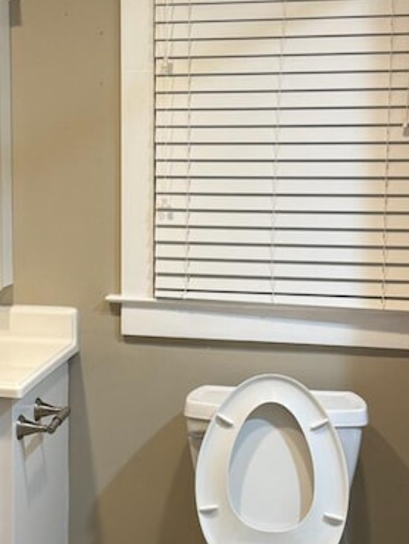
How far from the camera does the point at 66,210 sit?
2691 millimetres

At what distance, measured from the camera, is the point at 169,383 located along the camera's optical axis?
2703mm

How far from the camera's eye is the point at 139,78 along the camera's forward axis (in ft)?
8.56

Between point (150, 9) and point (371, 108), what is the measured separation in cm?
62

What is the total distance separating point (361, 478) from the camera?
266 centimetres

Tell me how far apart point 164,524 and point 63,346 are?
1.90ft

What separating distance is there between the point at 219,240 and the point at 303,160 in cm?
30

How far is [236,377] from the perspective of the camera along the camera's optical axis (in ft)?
8.78

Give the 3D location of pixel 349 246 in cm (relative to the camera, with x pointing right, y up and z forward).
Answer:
(37, 7, 259)

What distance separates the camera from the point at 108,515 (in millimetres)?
2754

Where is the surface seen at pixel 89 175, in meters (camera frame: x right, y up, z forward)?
(-0.32, 0.26, 2.68)

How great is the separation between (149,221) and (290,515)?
85cm

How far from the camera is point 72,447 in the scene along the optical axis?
2.74 metres

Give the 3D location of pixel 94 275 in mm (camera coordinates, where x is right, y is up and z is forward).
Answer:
(-303, -10, 2705)

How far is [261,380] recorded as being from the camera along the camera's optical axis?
2.40m

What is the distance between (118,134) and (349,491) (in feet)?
3.62

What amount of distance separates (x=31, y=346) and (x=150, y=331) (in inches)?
12.9

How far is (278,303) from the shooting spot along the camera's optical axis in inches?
104
